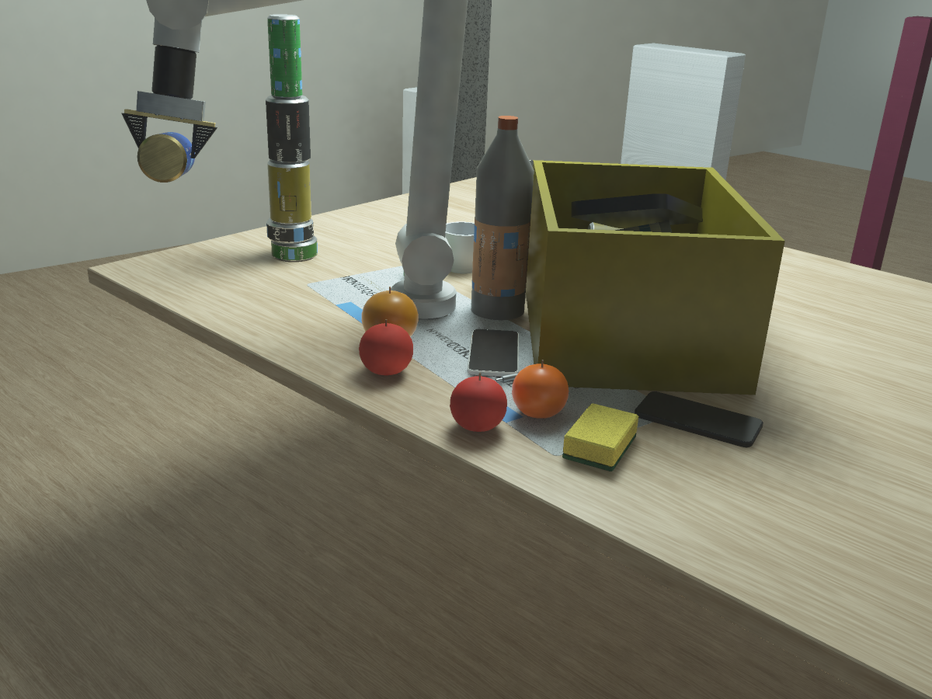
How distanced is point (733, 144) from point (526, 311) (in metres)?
4.441

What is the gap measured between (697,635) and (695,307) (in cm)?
76.8

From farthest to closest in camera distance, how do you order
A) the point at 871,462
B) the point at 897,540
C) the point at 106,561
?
the point at 106,561 > the point at 871,462 > the point at 897,540

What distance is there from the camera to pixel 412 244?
4.525 feet

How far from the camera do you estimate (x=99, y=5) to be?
3108mm

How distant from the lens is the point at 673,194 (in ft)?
4.958

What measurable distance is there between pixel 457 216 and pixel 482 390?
3.121 ft

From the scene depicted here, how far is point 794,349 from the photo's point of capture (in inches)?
54.36

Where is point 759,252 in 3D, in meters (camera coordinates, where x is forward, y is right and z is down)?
(1.148, 0.373, -0.124)

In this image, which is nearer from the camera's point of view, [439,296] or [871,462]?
[871,462]

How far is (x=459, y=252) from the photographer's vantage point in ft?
5.285

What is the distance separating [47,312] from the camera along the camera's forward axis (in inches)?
115.13

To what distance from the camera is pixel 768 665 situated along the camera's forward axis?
160.3 centimetres

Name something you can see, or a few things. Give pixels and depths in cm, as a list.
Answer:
- tray (637, 210): 122.6 cm

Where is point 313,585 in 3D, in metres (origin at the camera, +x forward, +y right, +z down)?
(1.751, -0.297, 0.459)

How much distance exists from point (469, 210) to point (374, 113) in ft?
6.776

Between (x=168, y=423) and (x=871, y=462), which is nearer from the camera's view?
(x=871, y=462)

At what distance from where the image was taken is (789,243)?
3.914 metres
